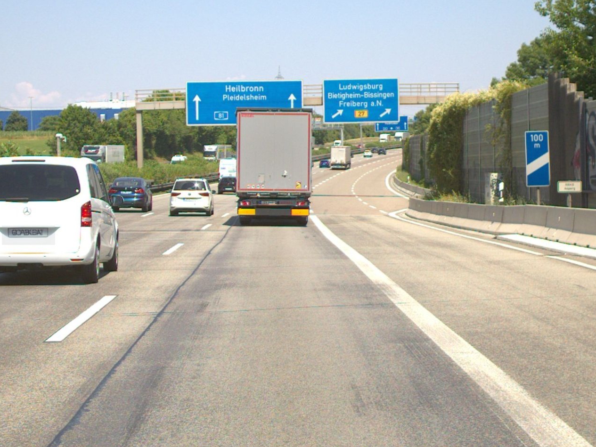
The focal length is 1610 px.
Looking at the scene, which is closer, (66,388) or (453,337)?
(66,388)

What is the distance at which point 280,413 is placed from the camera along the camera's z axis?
10.7 metres

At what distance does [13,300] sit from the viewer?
2044 cm

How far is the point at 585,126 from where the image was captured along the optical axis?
42799 mm

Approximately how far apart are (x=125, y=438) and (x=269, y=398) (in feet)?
6.48

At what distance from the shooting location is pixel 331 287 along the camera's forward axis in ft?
74.4

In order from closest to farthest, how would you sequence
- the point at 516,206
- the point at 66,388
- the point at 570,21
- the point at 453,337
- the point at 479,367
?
the point at 66,388 < the point at 479,367 < the point at 453,337 < the point at 570,21 < the point at 516,206

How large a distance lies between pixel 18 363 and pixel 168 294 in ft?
26.1

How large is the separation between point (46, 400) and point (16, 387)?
834 millimetres

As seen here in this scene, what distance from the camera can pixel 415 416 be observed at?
10465 mm

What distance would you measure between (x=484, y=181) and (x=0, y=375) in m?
56.3

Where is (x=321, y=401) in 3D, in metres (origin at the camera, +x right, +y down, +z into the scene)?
(0.17, 1.24, 11.36)

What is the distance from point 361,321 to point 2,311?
4.37m

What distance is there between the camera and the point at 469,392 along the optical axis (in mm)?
11717

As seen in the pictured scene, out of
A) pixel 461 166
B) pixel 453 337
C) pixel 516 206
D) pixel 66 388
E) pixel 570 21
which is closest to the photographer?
pixel 66 388

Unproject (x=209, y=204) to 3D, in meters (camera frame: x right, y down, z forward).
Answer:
(-3.69, -0.79, 67.26)

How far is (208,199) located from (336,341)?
171 feet

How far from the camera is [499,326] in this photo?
1700 centimetres

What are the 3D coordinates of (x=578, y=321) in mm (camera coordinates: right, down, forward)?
(3045, 1060, 17525)

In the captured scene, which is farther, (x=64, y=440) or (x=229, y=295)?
(x=229, y=295)

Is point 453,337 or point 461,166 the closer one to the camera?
point 453,337

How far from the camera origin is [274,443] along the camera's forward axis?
30.8ft

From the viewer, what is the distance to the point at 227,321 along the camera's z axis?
57.7 ft
